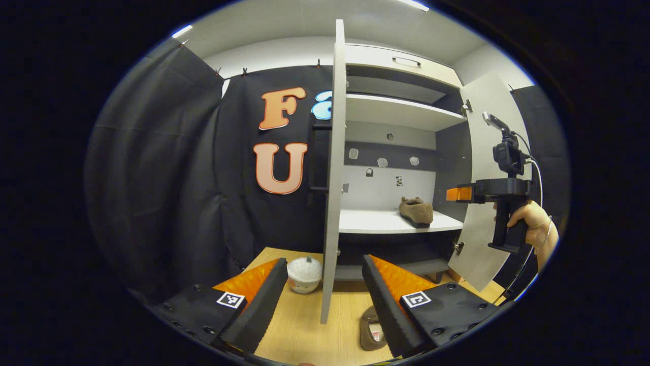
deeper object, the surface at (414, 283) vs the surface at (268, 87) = the surface at (268, 87)
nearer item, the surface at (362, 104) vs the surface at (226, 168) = the surface at (362, 104)
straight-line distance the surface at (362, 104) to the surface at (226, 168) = 90.6 centimeters
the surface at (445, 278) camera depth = 48.7 centimeters
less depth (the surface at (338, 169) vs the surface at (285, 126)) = the surface at (338, 169)
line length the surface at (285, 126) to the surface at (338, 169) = 82.5 centimeters
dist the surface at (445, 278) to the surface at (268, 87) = 167.6 centimeters
